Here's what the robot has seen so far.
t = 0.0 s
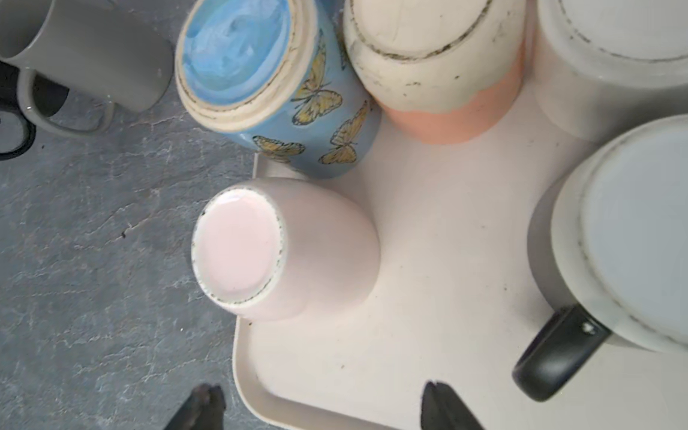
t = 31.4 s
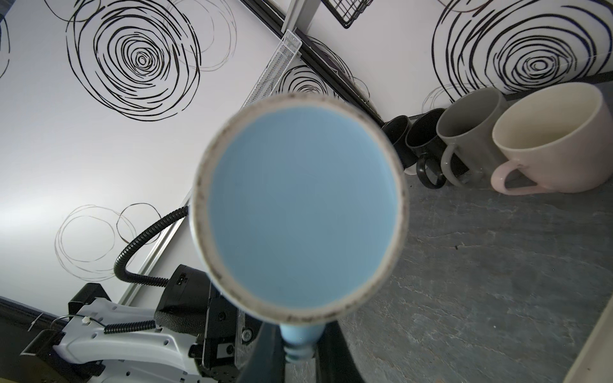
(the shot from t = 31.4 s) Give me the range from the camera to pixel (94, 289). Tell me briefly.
Seen from the camera, pixel (94, 289) lies at a depth of 31.0 cm.

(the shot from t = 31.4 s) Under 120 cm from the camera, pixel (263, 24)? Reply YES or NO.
YES

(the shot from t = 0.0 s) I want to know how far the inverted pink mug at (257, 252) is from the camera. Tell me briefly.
The camera sees the inverted pink mug at (257, 252) at a depth of 17.9 cm.

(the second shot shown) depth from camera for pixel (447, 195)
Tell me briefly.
From the lens, pixel (447, 195) is about 38.8 cm away.

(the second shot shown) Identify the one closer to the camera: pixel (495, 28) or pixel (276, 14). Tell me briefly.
In the depth comparison of pixel (495, 28) and pixel (276, 14), the closer one is pixel (495, 28).

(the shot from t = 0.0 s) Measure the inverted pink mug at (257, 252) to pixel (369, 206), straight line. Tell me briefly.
The 3D distance between the inverted pink mug at (257, 252) and pixel (369, 206) comes to 11.0 cm.

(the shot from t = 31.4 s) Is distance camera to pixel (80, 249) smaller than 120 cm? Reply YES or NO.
YES

